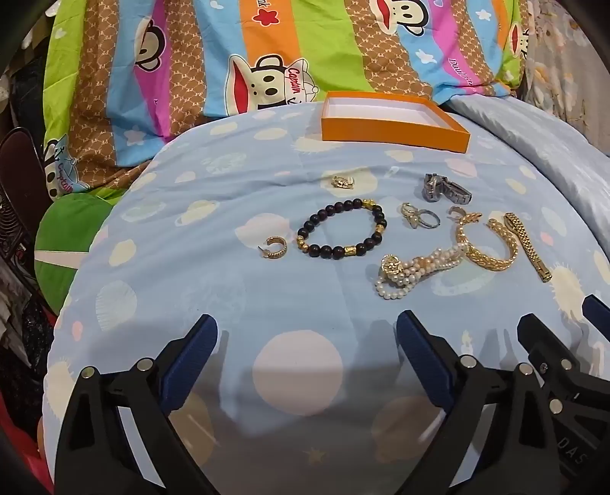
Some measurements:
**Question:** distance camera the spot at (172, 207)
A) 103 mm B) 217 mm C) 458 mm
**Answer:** B

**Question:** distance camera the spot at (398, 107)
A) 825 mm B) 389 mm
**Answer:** B

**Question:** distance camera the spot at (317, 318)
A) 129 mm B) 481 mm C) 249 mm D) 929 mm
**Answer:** A

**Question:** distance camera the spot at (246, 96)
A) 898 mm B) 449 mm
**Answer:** B

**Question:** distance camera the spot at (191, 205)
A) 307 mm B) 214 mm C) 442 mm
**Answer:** B

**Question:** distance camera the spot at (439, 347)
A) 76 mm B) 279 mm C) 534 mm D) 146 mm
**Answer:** A

